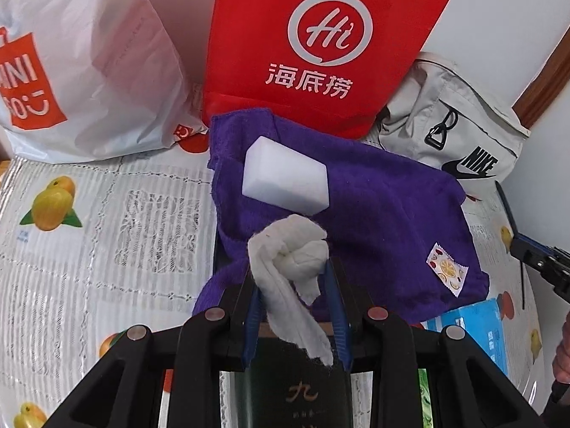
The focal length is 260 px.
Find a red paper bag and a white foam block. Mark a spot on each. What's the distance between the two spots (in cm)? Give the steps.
Red paper bag: pixel (326, 9), depth ≈ 19.4 cm
White foam block: pixel (279, 176), depth ≈ 22.6 cm
Gap in the image plane ≈ 16.1 cm
Depth gap = 22.6 - 19.4 = 3.2 cm
Total distance = √(gap in the image plane² + depth gap²) = √(16.1² + 3.2²) = 16.4 cm
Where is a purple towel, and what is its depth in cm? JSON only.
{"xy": [392, 207], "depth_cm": 32.2}
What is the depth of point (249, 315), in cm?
7.9
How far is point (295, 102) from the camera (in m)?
0.287
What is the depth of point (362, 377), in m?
0.200
